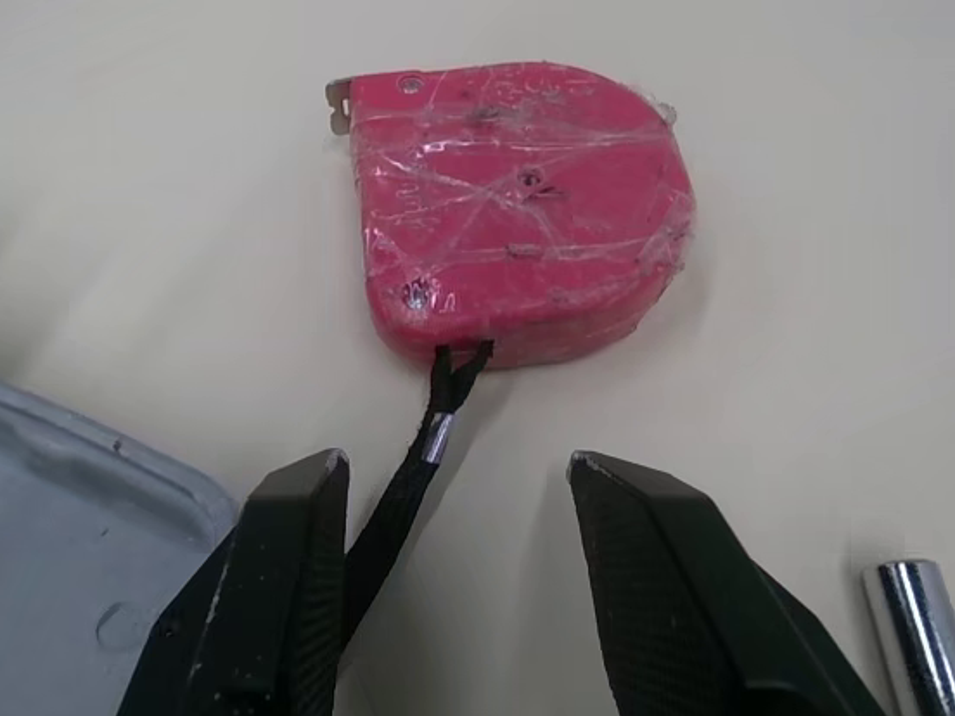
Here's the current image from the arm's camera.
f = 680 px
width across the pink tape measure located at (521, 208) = 5.6 cm
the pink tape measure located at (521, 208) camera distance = 11.3 cm
